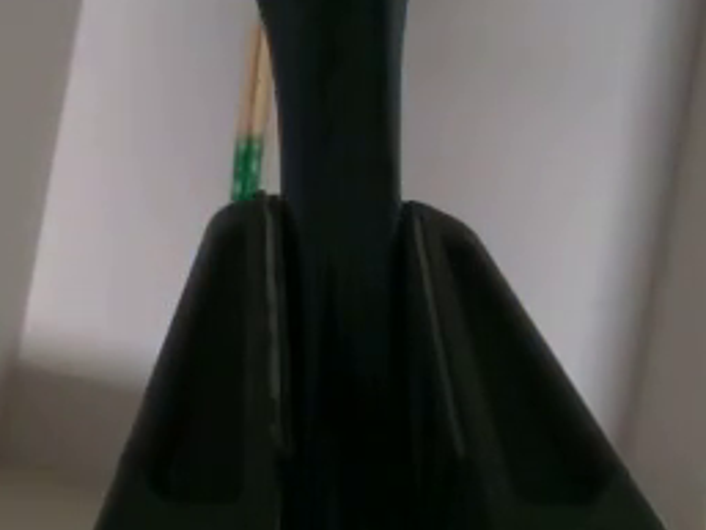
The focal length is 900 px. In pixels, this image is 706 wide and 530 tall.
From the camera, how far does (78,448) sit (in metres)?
0.484

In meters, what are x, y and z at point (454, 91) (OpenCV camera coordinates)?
(0.056, -0.096, 0.505)

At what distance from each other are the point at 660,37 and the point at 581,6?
44mm

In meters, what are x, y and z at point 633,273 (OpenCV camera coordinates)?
(0.148, 0.004, 0.492)

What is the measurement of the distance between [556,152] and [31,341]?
30.8 cm

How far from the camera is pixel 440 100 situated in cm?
50.6

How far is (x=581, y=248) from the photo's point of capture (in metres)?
0.501

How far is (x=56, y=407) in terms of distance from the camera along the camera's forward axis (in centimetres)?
48.6

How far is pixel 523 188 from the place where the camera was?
19.85 inches

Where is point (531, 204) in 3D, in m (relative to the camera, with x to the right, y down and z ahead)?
(0.097, -0.033, 0.504)

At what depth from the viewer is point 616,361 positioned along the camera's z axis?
48.6 cm

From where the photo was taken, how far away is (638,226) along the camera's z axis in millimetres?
493

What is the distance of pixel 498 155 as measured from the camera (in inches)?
19.86

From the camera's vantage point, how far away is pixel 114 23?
490 mm
